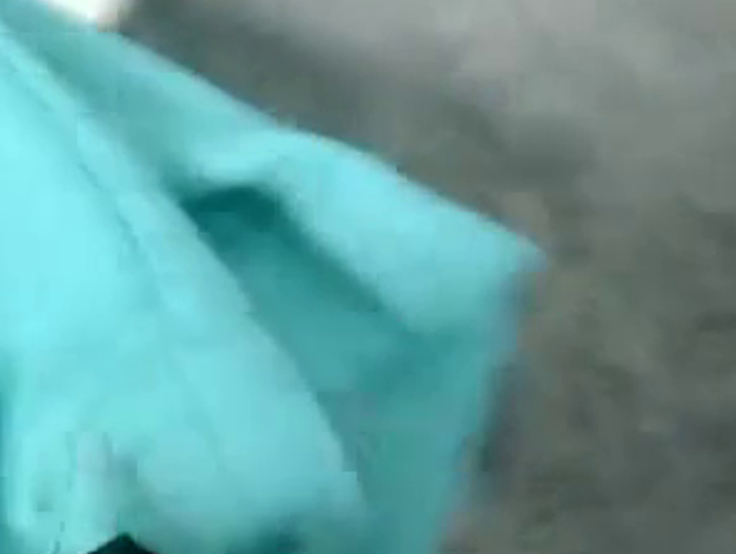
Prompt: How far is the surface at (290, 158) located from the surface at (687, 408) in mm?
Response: 68 mm

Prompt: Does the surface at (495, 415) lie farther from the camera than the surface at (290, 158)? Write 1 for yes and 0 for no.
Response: 1

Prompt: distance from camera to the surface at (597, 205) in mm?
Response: 152 mm

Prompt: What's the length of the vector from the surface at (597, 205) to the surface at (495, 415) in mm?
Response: 31 mm

